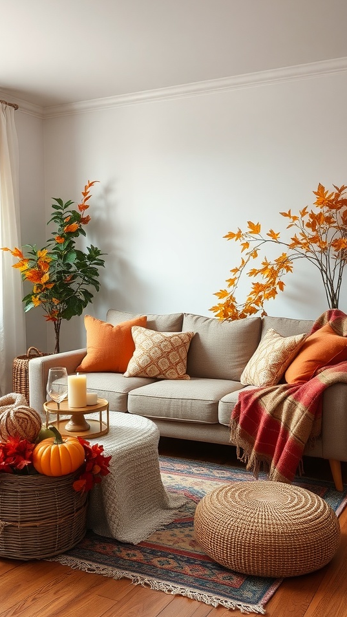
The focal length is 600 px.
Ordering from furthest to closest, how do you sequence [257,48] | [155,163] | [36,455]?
[155,163] > [257,48] > [36,455]

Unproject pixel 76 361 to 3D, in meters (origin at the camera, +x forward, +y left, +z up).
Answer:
(4.40, 0.71, -0.38)

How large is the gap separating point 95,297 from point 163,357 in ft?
4.82

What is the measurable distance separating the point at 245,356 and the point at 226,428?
71 cm

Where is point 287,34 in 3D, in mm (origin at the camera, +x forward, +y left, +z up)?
(3786, -726, 1736)

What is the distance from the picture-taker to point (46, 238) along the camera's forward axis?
5.68 meters

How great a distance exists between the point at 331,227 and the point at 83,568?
293cm

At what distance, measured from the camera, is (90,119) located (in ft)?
17.6

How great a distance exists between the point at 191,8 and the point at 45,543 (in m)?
2.88

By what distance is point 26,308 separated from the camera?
16.4 ft

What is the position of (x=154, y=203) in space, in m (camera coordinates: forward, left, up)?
(5.09, 0.16, 0.89)

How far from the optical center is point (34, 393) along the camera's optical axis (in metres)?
4.11

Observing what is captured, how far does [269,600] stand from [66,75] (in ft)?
12.8

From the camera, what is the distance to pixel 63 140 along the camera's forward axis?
18.1 ft

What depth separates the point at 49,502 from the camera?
2396mm

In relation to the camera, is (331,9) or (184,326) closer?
(331,9)

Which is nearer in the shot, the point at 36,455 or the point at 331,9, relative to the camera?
the point at 36,455

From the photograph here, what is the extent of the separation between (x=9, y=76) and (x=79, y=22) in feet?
4.16

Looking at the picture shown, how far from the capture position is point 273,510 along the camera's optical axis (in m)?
2.34

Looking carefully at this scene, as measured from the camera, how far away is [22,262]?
4812mm

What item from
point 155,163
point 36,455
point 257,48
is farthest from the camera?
point 155,163

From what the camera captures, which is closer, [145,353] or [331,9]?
[331,9]

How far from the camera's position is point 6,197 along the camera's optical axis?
502 centimetres
